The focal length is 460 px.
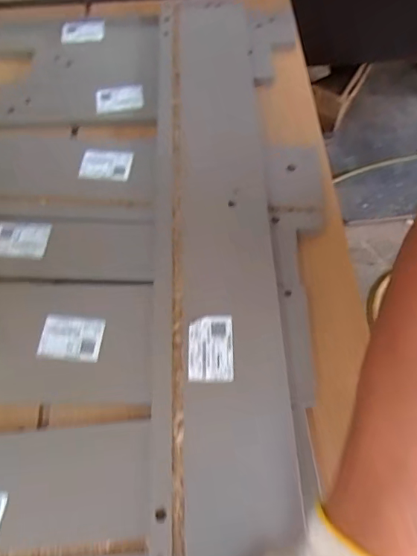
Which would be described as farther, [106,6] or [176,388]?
[106,6]

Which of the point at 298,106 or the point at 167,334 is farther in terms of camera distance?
the point at 298,106

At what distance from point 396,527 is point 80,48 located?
0.669 m

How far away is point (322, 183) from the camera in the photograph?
53.4cm

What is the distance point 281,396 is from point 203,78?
431 mm

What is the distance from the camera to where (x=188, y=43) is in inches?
24.68

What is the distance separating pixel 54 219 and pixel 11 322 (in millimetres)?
125

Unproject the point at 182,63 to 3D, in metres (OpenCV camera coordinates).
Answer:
(-0.035, -0.288, 0.612)

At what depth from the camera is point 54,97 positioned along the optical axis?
1.975 feet

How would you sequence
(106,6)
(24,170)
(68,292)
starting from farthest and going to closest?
1. (106,6)
2. (24,170)
3. (68,292)

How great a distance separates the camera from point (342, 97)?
1259 mm

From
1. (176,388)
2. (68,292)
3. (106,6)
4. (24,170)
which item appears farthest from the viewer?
(106,6)

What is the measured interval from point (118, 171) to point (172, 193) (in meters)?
0.076

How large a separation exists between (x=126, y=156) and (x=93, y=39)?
22.5 centimetres

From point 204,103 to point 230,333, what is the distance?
315 mm

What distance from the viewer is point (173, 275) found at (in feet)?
1.526

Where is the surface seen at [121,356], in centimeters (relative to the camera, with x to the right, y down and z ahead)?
(-8.4, 7.5, 44.1)

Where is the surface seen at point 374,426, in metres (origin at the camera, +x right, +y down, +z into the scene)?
(0.103, 0.093, 0.294)

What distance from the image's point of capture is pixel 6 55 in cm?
65.3

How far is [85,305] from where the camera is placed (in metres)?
0.467

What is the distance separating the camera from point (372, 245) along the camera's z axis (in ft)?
4.135

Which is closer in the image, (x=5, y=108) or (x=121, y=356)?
(x=121, y=356)

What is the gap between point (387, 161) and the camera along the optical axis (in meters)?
1.363
